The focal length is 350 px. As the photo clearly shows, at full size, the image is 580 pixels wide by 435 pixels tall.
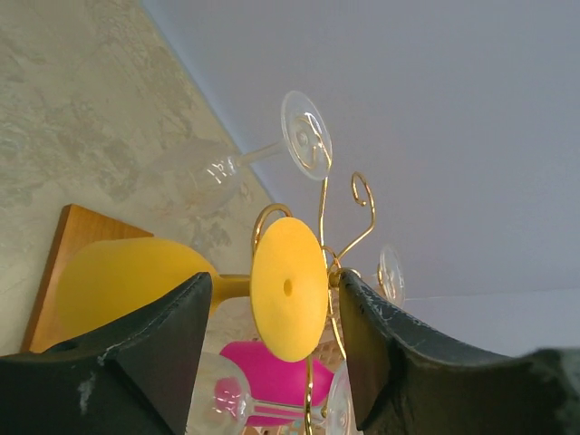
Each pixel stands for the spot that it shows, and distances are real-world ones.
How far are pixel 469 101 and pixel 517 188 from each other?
0.227 metres

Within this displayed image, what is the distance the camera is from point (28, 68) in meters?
0.411

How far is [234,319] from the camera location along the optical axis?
25.71 inches

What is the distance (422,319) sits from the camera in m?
0.986

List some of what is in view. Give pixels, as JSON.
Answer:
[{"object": "yellow wine glass", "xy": [288, 288]}]

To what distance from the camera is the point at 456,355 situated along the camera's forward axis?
0.215 ft

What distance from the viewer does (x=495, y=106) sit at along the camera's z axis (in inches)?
23.57

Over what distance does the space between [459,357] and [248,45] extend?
660 millimetres

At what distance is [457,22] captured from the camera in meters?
0.525

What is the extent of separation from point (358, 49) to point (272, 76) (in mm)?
164

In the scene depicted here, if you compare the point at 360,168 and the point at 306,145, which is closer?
the point at 306,145

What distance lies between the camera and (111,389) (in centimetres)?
6.4

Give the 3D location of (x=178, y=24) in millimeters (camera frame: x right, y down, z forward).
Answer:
(-208, -349, 623)

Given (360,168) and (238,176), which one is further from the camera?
(360,168)

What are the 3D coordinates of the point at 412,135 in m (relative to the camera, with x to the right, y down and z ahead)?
(0.227, -0.163, 0.674)

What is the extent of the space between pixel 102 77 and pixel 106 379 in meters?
0.545

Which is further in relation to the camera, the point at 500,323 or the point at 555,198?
the point at 500,323

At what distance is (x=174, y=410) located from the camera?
0.099 m
